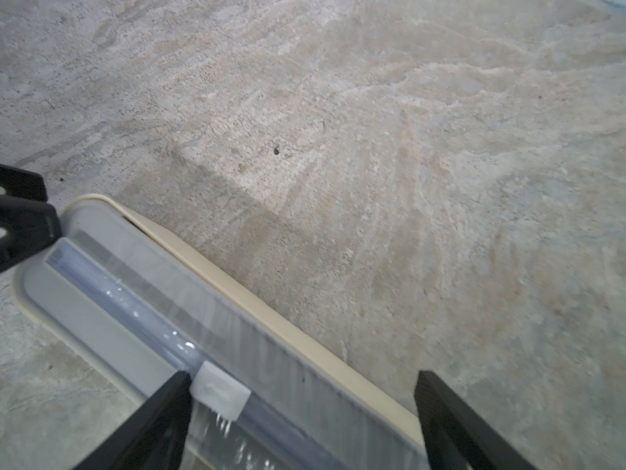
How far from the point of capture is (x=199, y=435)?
0.323 feet

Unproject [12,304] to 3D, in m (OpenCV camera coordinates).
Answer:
(-0.184, 0.040, 0.158)

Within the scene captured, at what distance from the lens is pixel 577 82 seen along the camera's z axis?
0.698 ft

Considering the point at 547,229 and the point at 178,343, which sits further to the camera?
the point at 547,229

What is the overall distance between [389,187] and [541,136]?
126 mm

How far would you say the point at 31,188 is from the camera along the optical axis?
0.444 feet

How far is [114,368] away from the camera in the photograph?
0.102m

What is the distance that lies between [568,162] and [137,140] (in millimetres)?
314

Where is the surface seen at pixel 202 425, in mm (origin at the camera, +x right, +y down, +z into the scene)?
(-42, 67, 99)

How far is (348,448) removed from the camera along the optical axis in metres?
0.102

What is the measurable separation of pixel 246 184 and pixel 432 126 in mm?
143

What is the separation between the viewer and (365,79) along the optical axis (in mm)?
202

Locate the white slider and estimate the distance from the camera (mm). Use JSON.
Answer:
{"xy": [220, 391], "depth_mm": 99}

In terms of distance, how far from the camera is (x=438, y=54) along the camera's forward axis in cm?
21.0

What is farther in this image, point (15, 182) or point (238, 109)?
point (238, 109)

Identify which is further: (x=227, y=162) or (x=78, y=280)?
(x=227, y=162)

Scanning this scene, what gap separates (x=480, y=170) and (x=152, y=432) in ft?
0.741

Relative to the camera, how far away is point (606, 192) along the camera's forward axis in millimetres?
195
